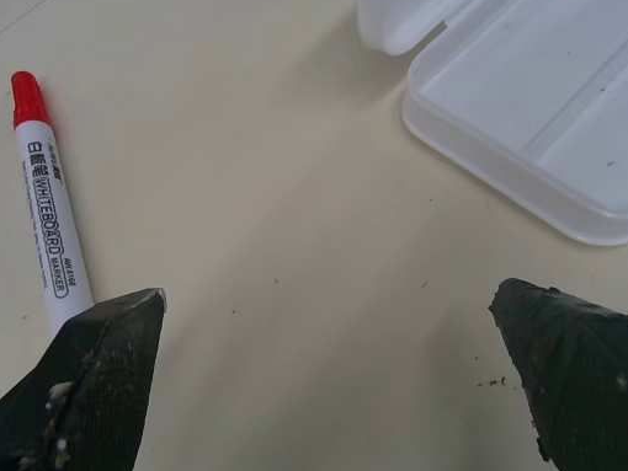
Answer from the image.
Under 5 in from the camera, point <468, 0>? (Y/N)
N
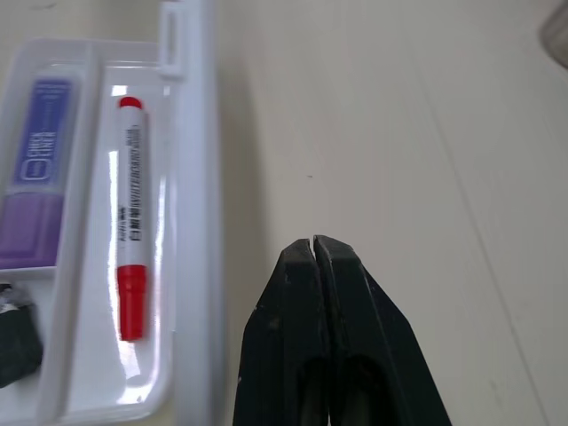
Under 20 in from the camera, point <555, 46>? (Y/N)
Y
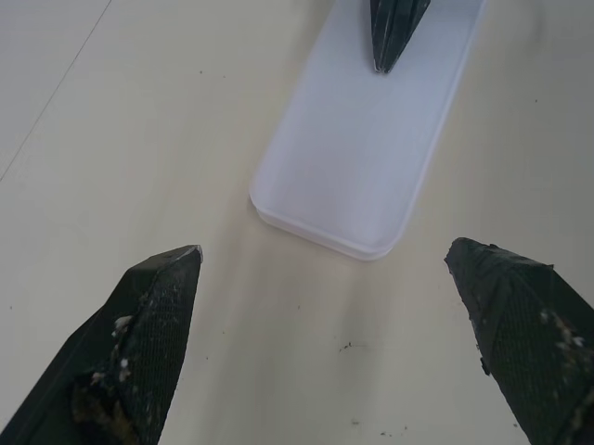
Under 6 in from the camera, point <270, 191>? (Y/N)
N
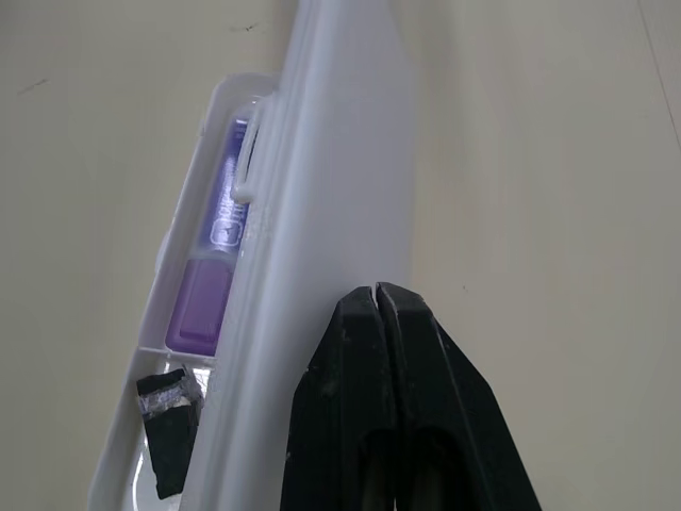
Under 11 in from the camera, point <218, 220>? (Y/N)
Y
